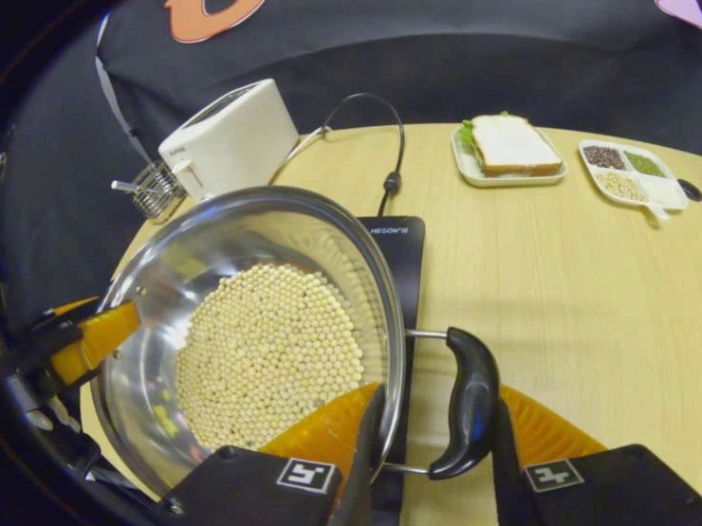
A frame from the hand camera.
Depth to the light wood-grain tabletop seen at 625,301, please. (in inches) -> 8.0 in
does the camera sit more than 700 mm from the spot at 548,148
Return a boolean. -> False
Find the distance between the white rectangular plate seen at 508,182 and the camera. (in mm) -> 330 mm
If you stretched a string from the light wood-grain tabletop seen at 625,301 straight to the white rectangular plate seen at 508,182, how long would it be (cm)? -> 21.5 cm
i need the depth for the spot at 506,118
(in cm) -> 37.4 cm
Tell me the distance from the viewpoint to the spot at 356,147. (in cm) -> 48.7 cm
